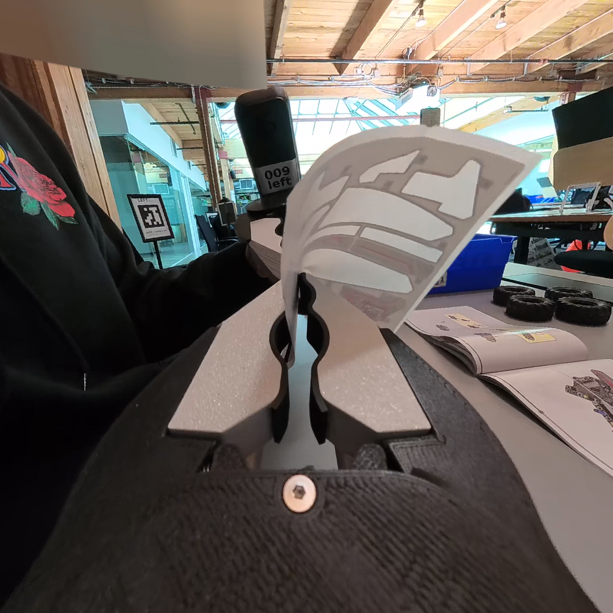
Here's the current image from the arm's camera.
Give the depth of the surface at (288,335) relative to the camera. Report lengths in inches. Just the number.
4.3
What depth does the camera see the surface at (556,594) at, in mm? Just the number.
44
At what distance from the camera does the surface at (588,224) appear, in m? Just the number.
1.605
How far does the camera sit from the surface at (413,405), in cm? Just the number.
7.1
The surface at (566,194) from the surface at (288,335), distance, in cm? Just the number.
223.0
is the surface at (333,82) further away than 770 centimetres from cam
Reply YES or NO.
NO.
